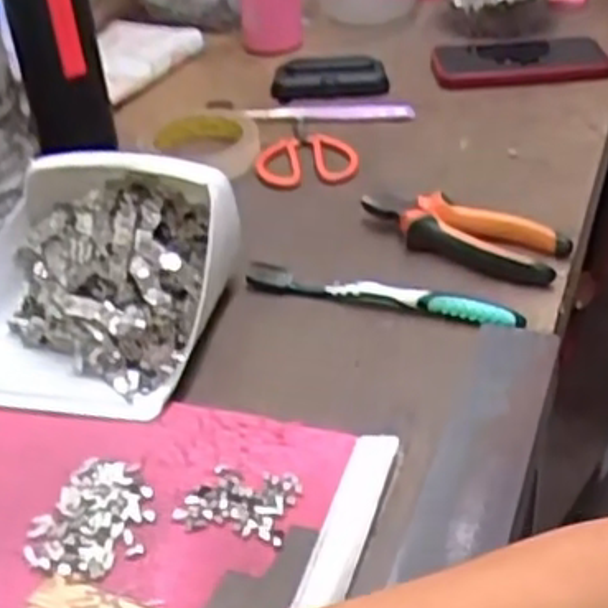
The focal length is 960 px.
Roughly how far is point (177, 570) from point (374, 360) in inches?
7.28

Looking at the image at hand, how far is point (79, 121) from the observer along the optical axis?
799 mm

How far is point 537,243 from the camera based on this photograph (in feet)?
2.165

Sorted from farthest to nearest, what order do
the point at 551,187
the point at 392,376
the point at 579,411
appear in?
the point at 579,411 > the point at 551,187 > the point at 392,376

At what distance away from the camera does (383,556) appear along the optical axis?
1.556ft

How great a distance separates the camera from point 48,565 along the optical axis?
1.566 feet

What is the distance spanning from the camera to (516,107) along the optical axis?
0.830 m

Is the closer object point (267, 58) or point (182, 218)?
point (182, 218)

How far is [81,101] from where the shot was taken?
2.569ft

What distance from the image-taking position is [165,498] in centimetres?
50.6

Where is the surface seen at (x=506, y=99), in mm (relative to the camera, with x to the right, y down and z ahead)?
(182, -184, 849)

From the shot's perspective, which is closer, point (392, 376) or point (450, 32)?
point (392, 376)

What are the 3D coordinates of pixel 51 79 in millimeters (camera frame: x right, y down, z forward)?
(-199, -178, 765)

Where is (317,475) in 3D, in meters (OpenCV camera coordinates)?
(0.007, 0.089, 0.507)

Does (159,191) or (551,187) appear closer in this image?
(159,191)

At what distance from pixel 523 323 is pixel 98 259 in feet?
0.884

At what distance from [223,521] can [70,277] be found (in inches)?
8.22

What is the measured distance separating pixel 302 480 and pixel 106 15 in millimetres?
733

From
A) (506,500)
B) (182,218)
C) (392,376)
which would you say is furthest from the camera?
(182,218)

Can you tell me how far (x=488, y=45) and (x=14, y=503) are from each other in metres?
0.690

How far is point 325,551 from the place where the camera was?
47.0 cm

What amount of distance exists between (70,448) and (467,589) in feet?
0.834

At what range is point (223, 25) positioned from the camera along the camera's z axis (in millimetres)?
1042
